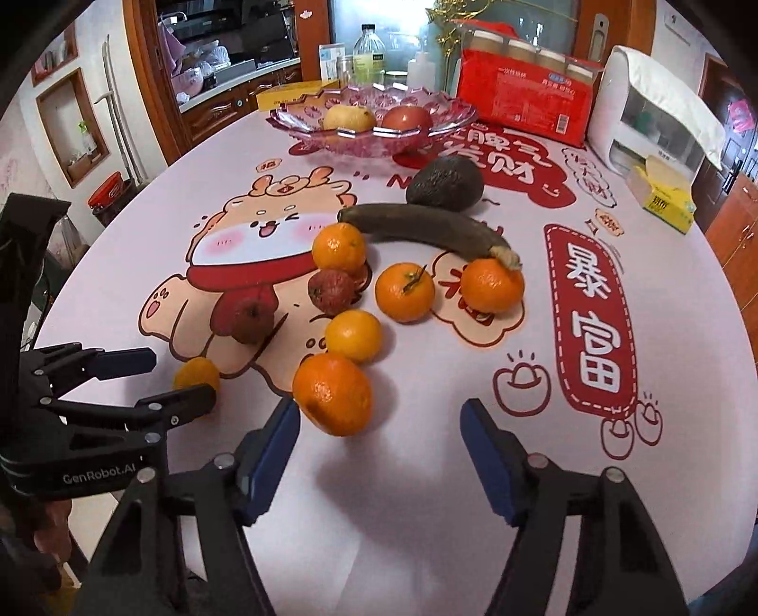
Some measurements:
- the dark blackened banana depth estimate: 21.5 centimetres
- the large orange - width: 4.6 centimetres
- the red carton or the large orange nearer camera: the large orange
- the dark avocado distance from viewpoint: 22.7 centimetres
- estimated 3D distance, the large orange at x=333, y=394 to the dark blackened banana at x=422, y=229: 14.7 centimetres
